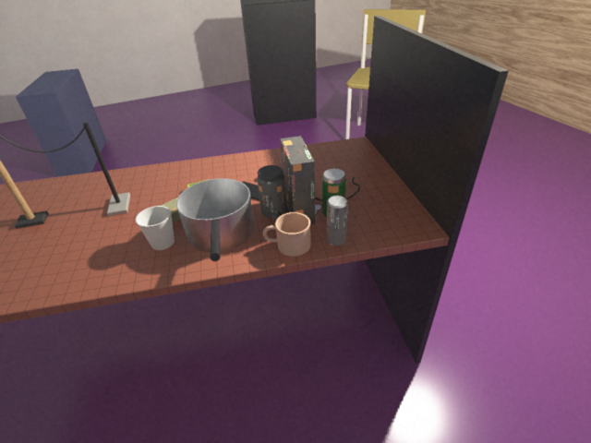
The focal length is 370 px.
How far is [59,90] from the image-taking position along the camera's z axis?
2340 millimetres

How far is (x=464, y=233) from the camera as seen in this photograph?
6.368ft

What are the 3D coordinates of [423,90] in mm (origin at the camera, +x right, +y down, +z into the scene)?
(355, -363, 1016)

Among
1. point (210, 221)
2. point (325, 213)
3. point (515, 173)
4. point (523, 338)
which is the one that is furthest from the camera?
point (515, 173)

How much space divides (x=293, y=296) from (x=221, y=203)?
690 millimetres

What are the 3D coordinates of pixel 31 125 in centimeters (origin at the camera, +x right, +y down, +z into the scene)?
(-170.6, -61.8, 237.0)

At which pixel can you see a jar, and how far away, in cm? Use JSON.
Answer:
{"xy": [271, 190], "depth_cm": 103.7}

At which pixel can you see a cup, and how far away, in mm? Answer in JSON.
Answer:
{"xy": [159, 232], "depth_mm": 968}

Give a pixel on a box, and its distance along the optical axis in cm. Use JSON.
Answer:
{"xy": [298, 176], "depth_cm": 96.5}

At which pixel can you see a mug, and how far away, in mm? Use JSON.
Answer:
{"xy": [291, 241], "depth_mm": 940}

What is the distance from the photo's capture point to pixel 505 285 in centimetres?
164.7

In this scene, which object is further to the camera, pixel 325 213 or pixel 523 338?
pixel 523 338

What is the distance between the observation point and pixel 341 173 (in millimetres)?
1030

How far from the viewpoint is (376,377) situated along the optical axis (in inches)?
52.62

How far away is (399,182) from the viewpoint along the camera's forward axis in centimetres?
123.3

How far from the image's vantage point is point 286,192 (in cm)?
110.9

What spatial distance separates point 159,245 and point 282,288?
795 millimetres

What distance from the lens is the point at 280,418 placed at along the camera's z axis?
1.236 m

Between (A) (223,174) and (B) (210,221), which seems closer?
(B) (210,221)

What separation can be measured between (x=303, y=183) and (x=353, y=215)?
211 millimetres

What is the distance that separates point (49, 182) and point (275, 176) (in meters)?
0.902
